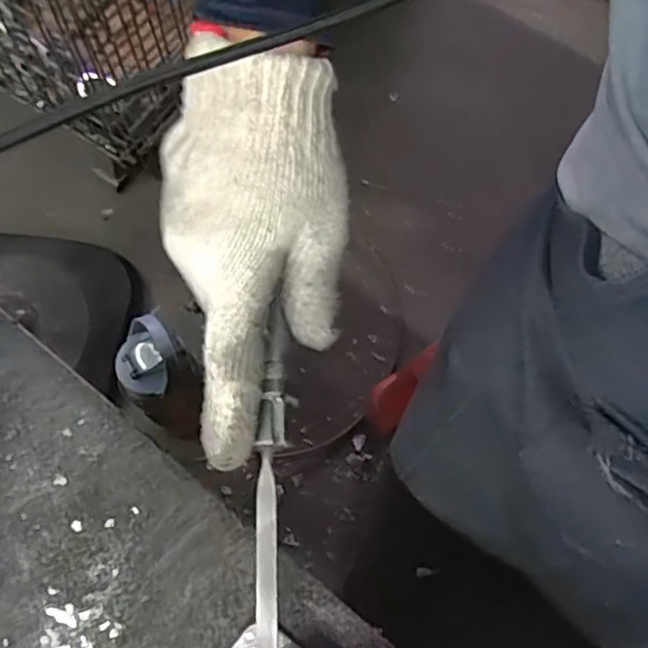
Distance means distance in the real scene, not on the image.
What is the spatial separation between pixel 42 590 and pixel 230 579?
3.58 inches

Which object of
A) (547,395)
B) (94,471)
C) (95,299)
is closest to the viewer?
(94,471)

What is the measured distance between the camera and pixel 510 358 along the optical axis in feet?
1.404

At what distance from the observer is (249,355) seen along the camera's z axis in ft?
0.915

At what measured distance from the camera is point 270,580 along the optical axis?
0.914 feet

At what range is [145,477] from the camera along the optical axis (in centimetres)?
32.1

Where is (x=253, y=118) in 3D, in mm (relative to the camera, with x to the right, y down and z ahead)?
(-31, -89, 269)

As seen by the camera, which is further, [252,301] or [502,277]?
[502,277]

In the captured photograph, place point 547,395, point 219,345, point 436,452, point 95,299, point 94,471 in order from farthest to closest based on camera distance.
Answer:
point 95,299
point 436,452
point 547,395
point 94,471
point 219,345

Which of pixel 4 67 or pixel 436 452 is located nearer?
pixel 436 452

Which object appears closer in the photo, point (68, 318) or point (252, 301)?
point (252, 301)

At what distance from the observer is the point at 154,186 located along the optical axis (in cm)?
134.8

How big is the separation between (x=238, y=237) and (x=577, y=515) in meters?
0.283

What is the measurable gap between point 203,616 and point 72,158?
4.109ft

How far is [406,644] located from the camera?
0.526m

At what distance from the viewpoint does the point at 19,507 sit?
0.314m

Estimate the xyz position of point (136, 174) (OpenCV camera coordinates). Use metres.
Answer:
(-0.402, -0.320, 1.330)

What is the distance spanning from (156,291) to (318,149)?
97.7 centimetres

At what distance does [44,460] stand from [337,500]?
81.0cm

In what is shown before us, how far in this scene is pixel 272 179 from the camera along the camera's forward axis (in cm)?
27.0

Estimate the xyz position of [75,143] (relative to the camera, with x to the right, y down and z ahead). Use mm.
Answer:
(-540, -392, 1345)

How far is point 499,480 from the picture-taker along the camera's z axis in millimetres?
446

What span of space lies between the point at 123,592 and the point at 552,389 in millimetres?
283
